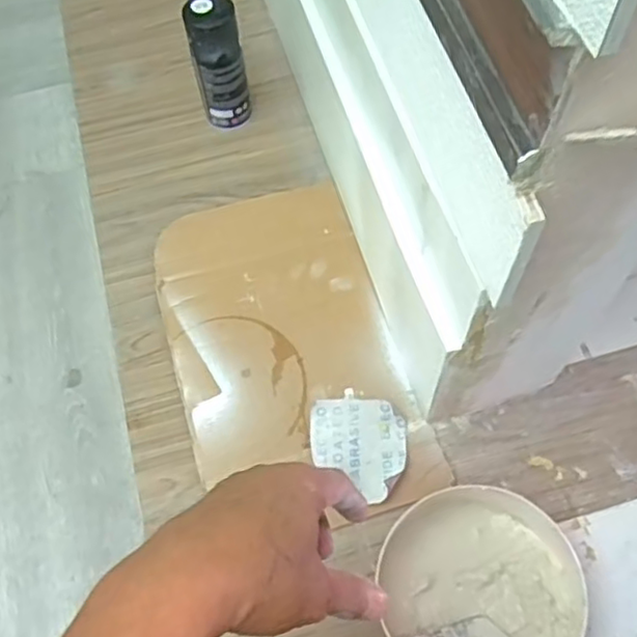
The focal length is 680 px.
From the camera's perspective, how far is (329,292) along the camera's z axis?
31.16 inches

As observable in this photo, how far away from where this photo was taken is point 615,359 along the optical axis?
0.75 meters

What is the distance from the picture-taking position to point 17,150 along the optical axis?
903mm

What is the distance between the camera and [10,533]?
690mm

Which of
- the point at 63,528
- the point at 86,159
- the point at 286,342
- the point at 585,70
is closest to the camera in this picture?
the point at 585,70

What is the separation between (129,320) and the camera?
2.592 ft

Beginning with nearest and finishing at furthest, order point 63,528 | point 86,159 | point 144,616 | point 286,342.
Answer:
point 144,616 < point 63,528 < point 286,342 < point 86,159

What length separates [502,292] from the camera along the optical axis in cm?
43.6

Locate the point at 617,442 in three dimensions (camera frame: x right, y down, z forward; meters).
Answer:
(0.310, 0.128, 0.705)

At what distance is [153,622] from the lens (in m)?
0.27

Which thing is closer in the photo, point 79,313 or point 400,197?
point 400,197

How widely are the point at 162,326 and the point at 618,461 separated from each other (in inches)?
20.40

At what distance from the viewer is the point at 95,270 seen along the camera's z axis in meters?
0.82

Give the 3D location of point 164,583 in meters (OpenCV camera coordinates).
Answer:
(-0.063, 0.109, 0.279)

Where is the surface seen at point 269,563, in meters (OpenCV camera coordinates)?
(-0.022, 0.109, 0.303)

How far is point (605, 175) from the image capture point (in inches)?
15.27

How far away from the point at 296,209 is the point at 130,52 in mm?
370

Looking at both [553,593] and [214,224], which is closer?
[553,593]

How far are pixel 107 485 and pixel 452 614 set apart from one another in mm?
366

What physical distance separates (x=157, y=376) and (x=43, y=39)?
0.56 metres

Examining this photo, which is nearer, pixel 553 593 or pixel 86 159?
pixel 553 593

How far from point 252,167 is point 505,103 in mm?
552

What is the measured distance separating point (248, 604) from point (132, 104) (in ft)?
2.63
